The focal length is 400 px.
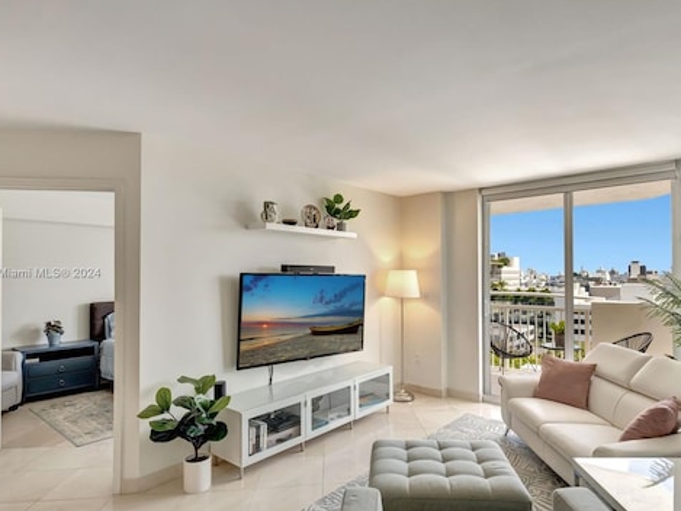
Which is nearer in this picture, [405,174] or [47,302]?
[405,174]

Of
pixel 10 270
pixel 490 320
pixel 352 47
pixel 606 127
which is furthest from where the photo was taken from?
pixel 10 270

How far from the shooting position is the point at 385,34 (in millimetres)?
1650

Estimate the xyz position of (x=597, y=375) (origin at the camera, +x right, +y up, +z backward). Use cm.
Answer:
(207, -96, -301)

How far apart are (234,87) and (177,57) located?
331 mm

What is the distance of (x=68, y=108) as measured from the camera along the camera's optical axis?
2474 mm

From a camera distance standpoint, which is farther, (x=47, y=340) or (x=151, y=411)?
(x=47, y=340)

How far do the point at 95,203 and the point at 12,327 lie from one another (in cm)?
183

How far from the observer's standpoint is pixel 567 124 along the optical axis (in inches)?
98.0

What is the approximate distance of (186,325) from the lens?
3034 millimetres

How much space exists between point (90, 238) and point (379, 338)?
170 inches

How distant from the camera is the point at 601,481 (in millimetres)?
1641

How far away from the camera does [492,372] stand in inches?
181

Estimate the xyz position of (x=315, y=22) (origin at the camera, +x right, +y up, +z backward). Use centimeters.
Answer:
(-8, 89, -160)

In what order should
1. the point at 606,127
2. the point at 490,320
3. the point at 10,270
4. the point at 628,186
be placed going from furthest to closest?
the point at 10,270 > the point at 490,320 > the point at 628,186 > the point at 606,127

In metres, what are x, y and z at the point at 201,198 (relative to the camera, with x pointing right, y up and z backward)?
(-1.03, 0.42, -3.18)

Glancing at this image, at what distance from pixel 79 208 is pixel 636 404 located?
6079mm

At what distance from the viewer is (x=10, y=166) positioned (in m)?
2.84

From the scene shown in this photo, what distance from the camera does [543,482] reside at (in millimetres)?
2570

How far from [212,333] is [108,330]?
11.4ft

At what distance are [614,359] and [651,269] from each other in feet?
3.66

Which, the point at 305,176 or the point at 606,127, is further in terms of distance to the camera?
the point at 305,176

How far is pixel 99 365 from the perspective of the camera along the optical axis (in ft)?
17.7
